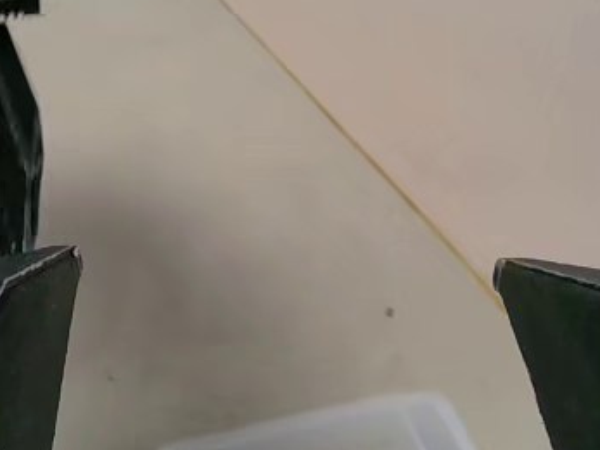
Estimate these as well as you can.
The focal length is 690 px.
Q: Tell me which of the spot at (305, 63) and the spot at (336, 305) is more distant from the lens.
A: The spot at (305, 63)
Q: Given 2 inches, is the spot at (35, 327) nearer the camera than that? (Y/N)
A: N
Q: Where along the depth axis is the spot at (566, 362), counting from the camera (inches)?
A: Approx. 3.5 inches
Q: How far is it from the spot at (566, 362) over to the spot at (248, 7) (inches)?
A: Approx. 20.7 inches
